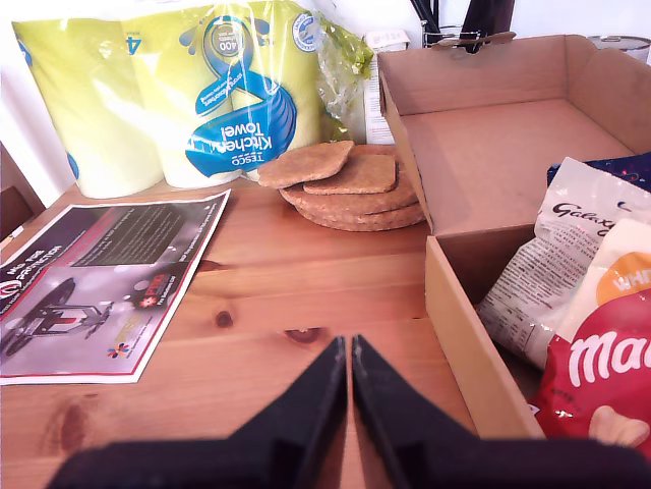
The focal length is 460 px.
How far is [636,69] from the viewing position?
1.242 feet

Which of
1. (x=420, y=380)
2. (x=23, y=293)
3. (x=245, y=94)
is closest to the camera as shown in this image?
(x=420, y=380)

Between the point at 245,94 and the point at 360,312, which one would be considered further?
the point at 245,94

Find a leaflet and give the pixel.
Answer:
(102, 285)

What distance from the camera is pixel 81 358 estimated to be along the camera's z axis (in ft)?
1.063

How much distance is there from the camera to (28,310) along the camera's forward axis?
0.377 m

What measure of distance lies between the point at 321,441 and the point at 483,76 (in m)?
0.468

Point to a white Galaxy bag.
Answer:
(548, 275)

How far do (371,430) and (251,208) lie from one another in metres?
0.429

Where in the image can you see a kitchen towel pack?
[203, 93]

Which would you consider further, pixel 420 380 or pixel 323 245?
pixel 323 245

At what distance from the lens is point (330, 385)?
0.100 meters

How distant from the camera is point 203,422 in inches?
10.63

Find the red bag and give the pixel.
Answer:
[599,377]

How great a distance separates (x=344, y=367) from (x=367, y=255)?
29.4 centimetres

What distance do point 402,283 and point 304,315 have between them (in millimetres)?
83

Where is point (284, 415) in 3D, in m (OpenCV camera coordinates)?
(-0.009, 0.031, 0.088)

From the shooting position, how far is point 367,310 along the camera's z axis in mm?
341

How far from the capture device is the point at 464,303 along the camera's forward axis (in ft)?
0.803

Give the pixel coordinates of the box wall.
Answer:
(463, 336)

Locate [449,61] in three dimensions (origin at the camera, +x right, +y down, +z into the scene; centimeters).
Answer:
(11.7, -18.8, 46.3)

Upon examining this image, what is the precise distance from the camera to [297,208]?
46.1 cm
